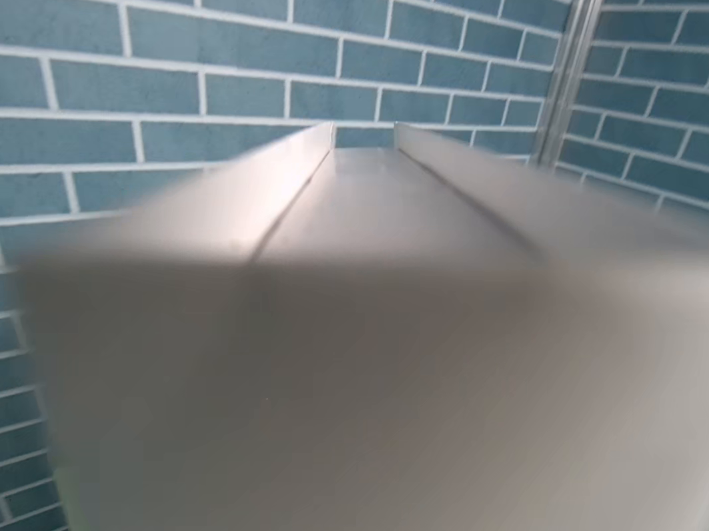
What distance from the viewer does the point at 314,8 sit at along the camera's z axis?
20.13 inches

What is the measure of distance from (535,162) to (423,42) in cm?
32.8

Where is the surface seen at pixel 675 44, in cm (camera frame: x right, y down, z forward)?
(43.5, -27.2, 65.8)

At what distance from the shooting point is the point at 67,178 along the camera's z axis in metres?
0.425

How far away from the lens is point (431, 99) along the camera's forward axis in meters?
0.646

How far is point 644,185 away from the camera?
69.8 cm

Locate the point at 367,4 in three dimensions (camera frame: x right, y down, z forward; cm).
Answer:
(1.4, -26.1, 54.5)

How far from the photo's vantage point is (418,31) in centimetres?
59.7

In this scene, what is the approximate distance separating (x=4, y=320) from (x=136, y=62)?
0.255m

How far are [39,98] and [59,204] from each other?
0.082 m

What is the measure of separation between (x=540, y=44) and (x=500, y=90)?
9.1 centimetres

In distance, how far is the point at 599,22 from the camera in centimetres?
74.1

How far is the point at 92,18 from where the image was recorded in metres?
0.402

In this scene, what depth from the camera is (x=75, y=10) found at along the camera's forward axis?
396mm

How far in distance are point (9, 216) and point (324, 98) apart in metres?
0.332

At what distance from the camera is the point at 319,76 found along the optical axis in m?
0.539

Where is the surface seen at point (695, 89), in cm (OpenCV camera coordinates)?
(45.8, -21.3, 64.1)
